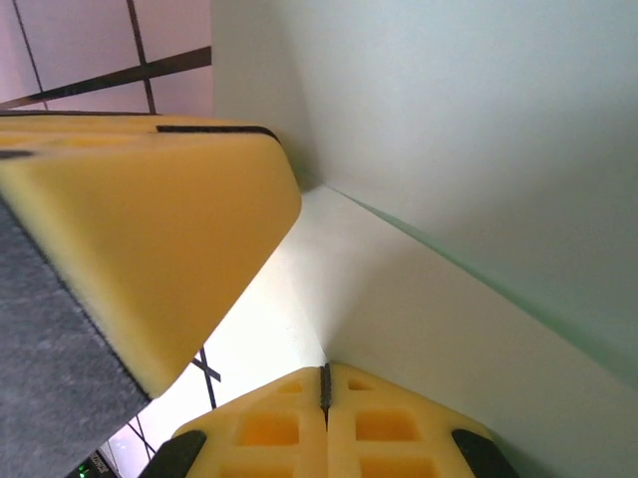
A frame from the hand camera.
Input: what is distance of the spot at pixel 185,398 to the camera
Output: Looks like 0.168 meters.
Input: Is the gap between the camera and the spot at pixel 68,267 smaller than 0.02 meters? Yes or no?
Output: No
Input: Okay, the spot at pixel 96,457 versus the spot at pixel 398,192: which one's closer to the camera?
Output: Looks like the spot at pixel 398,192.
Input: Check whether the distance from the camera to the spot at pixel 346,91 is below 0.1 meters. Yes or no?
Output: Yes
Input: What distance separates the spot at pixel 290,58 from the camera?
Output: About 0.073 meters.
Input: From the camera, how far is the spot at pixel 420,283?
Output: Around 0.069 meters.
